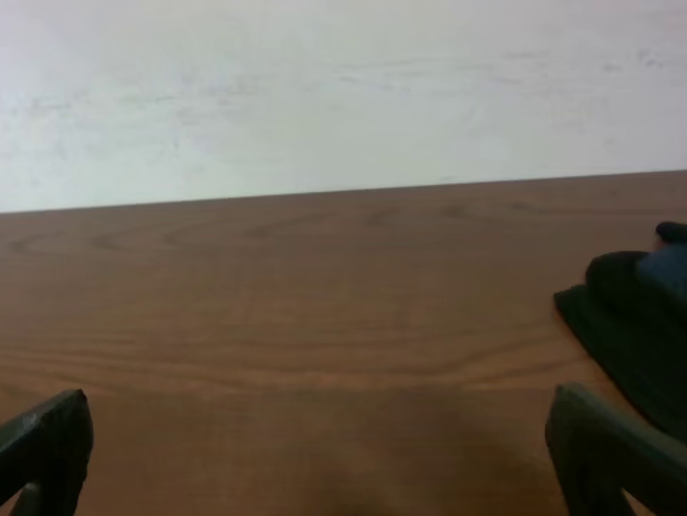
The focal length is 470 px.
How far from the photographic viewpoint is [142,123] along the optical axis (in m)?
0.557

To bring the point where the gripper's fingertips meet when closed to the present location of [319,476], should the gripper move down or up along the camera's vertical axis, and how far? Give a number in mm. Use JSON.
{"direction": "down", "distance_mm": 90}

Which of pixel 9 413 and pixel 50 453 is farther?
pixel 9 413

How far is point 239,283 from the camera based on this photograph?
17.16 inches

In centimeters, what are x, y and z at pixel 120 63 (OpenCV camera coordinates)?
(-25.9, -22.6, 52.1)

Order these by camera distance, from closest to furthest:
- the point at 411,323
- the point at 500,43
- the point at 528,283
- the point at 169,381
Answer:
1. the point at 169,381
2. the point at 411,323
3. the point at 528,283
4. the point at 500,43

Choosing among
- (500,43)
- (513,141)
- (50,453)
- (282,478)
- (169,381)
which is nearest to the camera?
(50,453)

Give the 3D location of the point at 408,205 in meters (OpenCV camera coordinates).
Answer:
(0.075, -0.061, 0.545)

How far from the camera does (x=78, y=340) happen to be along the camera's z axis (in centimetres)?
38.2

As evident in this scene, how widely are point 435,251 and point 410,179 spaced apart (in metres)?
0.156

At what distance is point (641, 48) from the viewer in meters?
0.502

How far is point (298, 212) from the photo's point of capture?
0.550 m

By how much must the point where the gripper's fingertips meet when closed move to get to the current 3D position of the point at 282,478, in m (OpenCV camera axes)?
(-0.029, 0.092, 0.171)

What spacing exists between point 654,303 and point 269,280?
1.009 ft

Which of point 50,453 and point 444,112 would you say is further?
point 444,112

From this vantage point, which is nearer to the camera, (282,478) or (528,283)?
(282,478)

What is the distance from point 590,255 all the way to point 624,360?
0.463 feet

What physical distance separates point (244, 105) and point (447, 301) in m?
0.333

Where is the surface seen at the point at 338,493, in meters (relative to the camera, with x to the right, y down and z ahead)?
(-0.003, 0.130, 0.255)

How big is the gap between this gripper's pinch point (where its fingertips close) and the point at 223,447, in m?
0.218

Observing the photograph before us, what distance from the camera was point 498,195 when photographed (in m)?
0.548

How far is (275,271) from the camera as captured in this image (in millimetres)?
448

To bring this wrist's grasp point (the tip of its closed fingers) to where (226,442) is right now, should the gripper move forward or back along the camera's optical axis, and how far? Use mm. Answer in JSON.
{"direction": "forward", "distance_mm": 193}

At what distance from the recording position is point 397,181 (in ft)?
1.919

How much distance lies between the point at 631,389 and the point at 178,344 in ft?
1.052

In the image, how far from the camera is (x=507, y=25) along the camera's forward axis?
0.493 meters

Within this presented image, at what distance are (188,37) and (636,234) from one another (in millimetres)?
507
